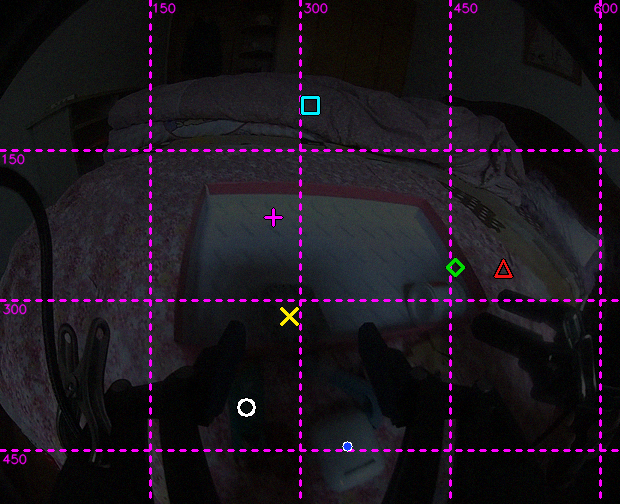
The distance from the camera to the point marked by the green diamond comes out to 9.3 inches.
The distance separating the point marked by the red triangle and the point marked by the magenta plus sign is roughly 13.4 inches.
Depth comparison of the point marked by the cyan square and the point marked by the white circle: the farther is the point marked by the cyan square.
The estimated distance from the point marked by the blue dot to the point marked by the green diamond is 8.9 inches.
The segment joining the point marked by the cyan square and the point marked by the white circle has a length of 29.9 inches.
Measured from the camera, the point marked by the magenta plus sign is 10.0 inches away.
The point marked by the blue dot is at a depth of 4.5 inches.
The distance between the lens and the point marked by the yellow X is 6.4 inches.
